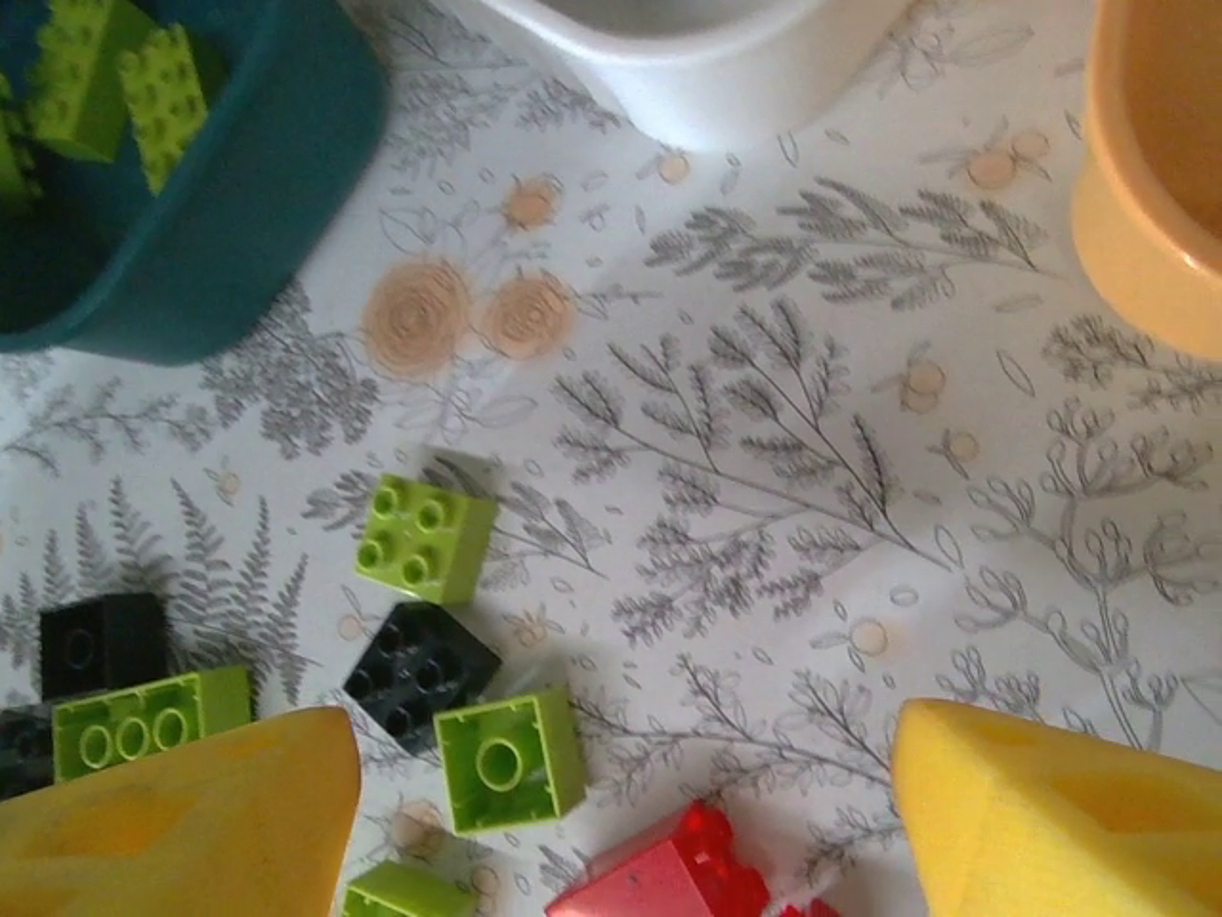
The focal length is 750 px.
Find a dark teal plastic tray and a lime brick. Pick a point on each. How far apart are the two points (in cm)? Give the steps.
Dark teal plastic tray: pixel (117, 272), depth ≈ 20.6 cm
Lime brick: pixel (422, 549), depth ≈ 21.5 cm
Offset across the image ≈ 11.4 cm
Depth offset = 21.5 - 20.6 = 0.9 cm
Total distance = sqrt(offset across the image^2 + depth offset^2) = sqrt(11.4^2 + 0.9^2) = 11.4 cm
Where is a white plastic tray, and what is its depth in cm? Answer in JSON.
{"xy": [711, 75], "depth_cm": 17.0}
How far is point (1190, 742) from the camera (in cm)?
16.8
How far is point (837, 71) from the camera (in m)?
0.197
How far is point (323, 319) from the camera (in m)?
0.264
